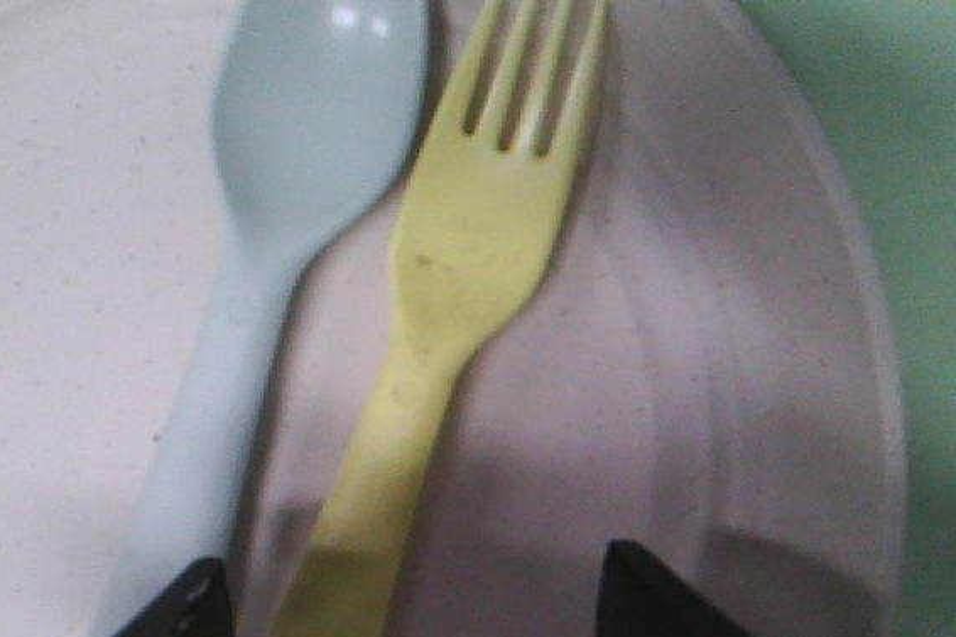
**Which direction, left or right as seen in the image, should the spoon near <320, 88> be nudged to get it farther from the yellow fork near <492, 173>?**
Left

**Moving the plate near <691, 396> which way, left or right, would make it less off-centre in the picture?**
Left

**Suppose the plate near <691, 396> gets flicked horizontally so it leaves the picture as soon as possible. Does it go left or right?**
Right

